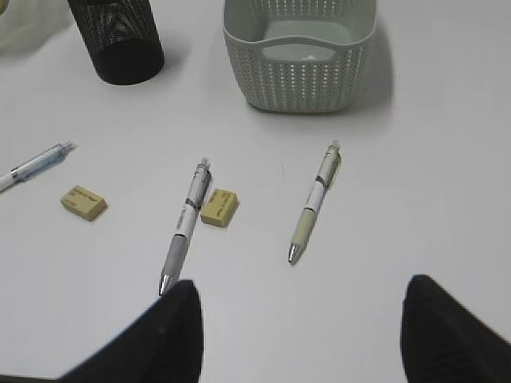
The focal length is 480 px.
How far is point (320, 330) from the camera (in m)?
0.36
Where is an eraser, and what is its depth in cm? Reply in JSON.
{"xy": [80, 200], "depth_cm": 41.7}
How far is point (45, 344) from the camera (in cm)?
35.0
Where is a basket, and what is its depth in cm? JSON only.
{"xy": [299, 53], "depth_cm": 46.5}
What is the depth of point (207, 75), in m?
0.54
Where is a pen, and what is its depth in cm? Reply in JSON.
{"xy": [332, 160], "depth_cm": 44.9}
